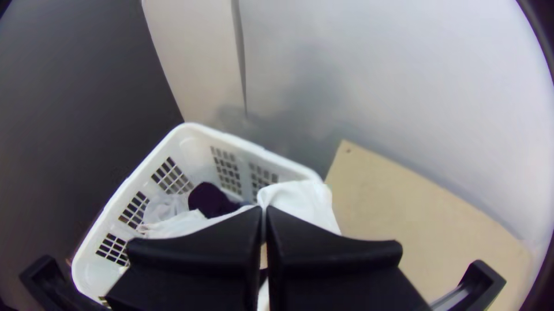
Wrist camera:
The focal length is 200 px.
How far would I have to move to get from pixel 112,244 to pixel 411,281 in a straight line?
[A] 37.0 centimetres [B] 67.7 centimetres [C] 123.9 centimetres
B
How far would I have to move to get from pixel 157,20 to pixel 133,235 in a straight line?
[A] 141.3 centimetres [B] 51.5 centimetres [C] 31.1 centimetres [D] 85.3 centimetres
D
How far would I have to move to get from pixel 195,22 to pixel 398,200 in a straight line?
[A] 80.3 centimetres [B] 141.4 centimetres
A
For this image, determine the depth of pixel 398,200.
[A] 34.3 centimetres [B] 23.1 centimetres
A
Camera-to-pixel 157,20 range?
[A] 121.7 centimetres [B] 236.9 centimetres [C] 62.6 centimetres [D] 32.1 centimetres
C
